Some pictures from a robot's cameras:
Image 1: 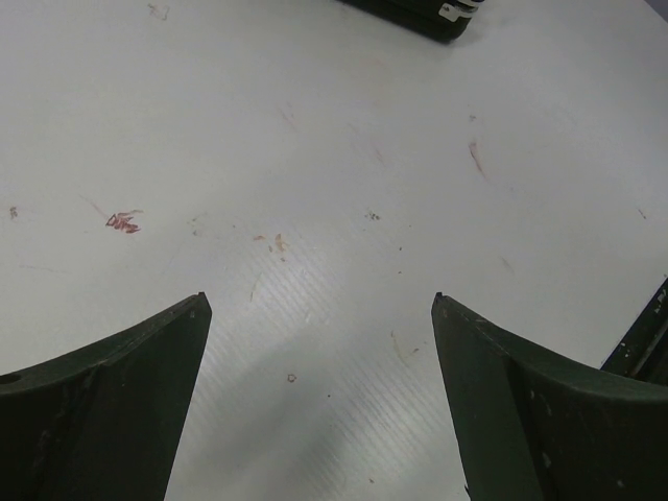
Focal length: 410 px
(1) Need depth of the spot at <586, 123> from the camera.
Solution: Roughly 0.337 m.
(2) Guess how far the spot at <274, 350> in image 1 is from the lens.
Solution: Roughly 0.207 m.
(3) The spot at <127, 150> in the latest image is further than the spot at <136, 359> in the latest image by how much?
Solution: Roughly 0.127 m.
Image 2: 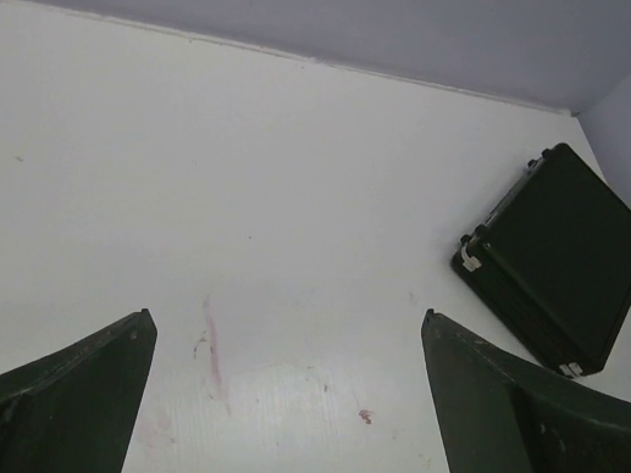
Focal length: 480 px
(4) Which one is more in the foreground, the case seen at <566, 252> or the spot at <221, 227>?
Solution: The spot at <221, 227>.
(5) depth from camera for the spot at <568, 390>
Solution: Roughly 0.085 m.
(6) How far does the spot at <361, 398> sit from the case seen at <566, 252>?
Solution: Roughly 0.331 m.
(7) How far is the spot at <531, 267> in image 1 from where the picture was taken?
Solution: Roughly 0.268 m.
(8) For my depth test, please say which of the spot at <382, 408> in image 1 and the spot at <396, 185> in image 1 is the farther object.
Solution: The spot at <396, 185> in image 1.
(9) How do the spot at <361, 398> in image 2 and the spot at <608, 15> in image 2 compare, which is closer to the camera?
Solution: The spot at <361, 398> in image 2.
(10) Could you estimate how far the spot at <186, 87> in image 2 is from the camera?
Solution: Roughly 0.566 m.
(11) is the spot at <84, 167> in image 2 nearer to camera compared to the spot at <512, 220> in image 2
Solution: Yes.
